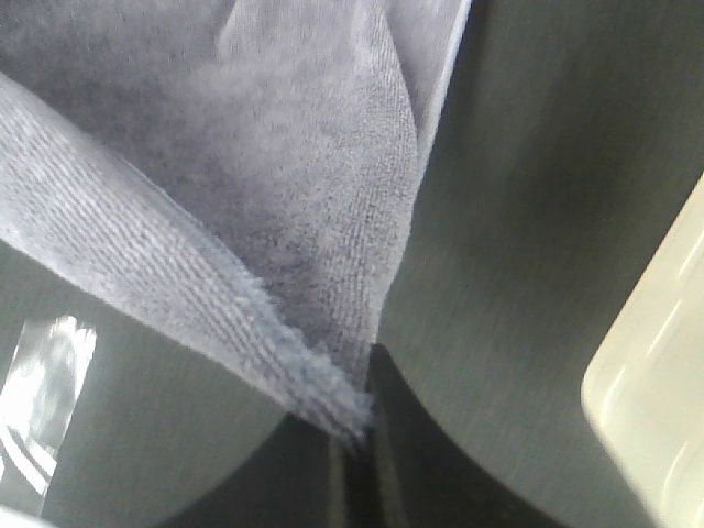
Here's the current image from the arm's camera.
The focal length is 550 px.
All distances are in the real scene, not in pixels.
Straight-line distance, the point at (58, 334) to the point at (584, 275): 0.30 m.
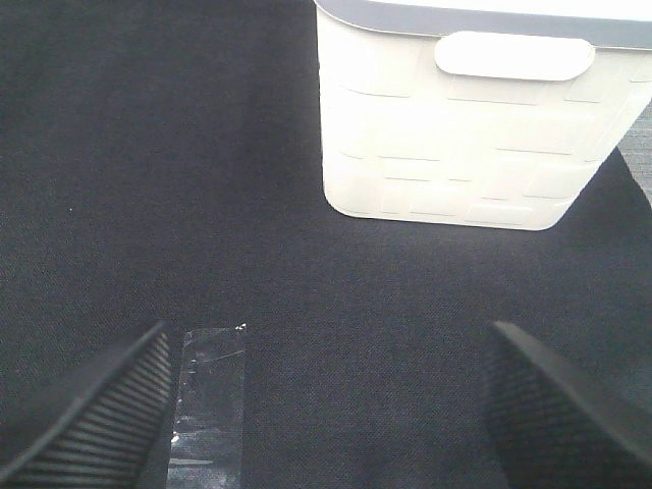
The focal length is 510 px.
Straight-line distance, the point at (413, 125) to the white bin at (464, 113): 0.03 m.
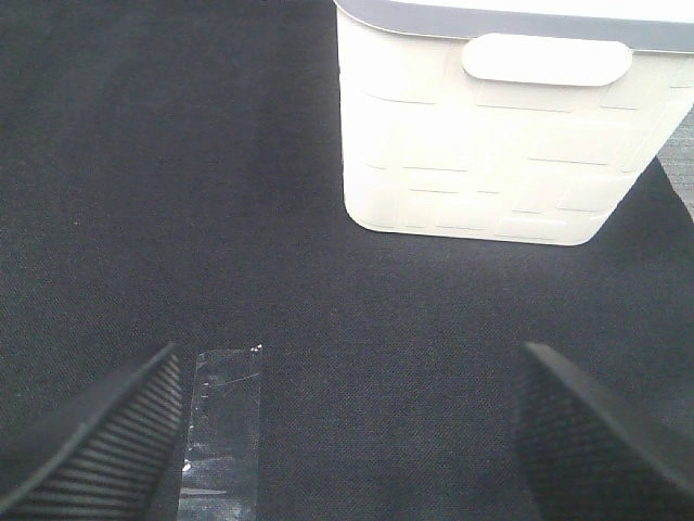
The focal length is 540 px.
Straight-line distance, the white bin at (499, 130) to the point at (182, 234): 0.25 m.
